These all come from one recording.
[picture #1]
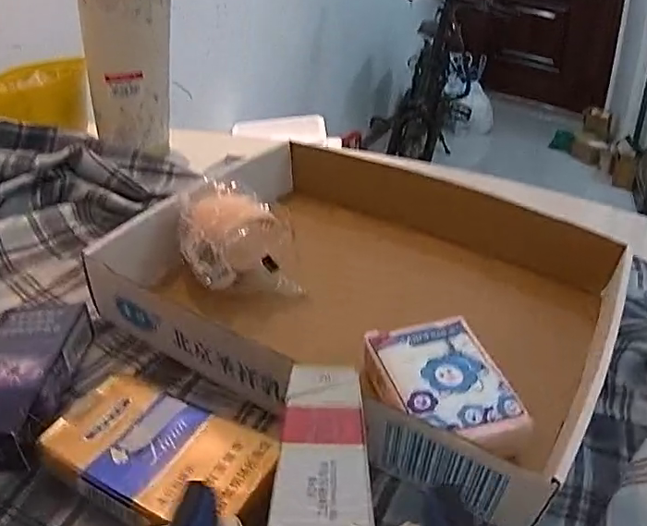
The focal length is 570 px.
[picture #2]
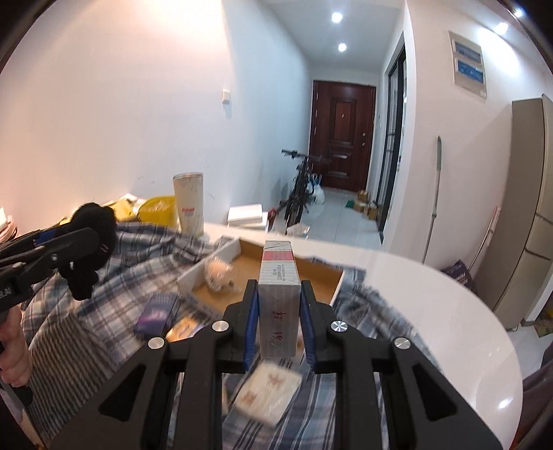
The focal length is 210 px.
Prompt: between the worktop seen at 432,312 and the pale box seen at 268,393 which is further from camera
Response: the worktop

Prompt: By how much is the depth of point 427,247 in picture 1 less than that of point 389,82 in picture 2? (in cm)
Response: 181.2 cm

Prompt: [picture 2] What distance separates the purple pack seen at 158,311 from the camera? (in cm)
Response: 27.9 cm

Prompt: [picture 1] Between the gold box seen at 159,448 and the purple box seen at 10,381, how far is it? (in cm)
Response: 7.5 cm

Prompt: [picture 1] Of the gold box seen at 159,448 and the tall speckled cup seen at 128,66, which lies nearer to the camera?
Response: the gold box

